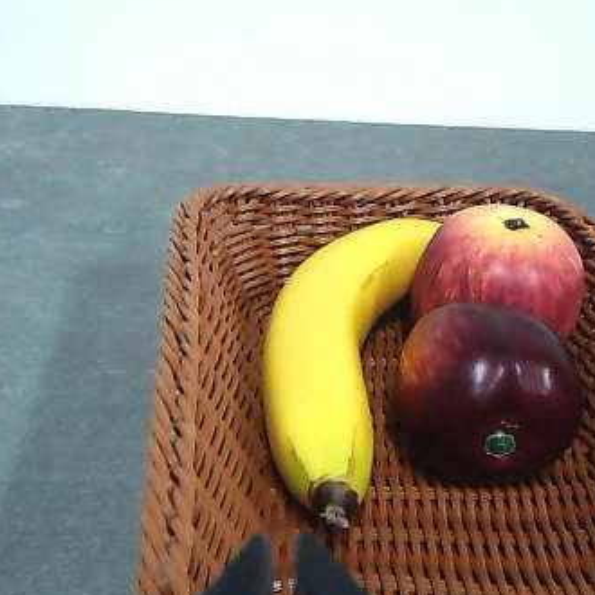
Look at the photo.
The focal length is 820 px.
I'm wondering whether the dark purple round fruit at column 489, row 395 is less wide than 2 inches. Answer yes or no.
no
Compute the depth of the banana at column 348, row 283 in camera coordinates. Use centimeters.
The camera is 33.8 centimeters from the banana at column 348, row 283.
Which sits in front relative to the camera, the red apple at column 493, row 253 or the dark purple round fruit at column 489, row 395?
the dark purple round fruit
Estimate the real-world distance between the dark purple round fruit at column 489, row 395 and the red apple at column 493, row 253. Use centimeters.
Around 7.5 centimeters, point to point.
